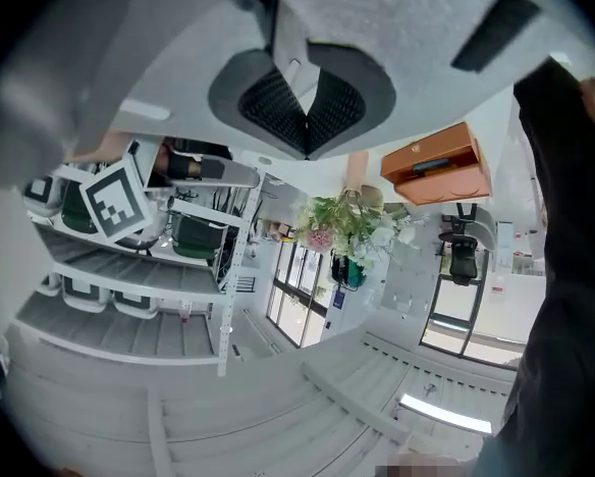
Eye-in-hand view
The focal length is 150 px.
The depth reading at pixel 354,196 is 37.1 centimeters.
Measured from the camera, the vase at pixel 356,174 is 37.3 centimeters away.
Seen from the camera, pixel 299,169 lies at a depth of 60.0 centimeters.
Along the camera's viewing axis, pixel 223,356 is 78.2 centimeters out.
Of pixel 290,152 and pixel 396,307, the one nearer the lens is pixel 290,152.
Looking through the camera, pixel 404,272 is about 255.1 centimeters away.
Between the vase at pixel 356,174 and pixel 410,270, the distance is 298.7 centimeters.
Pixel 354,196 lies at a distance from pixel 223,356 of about 111.9 centimeters.
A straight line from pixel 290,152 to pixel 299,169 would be 55.8 centimeters long.
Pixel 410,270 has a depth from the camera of 245.9 centimeters.
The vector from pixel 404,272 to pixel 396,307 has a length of 71.4 centimeters.
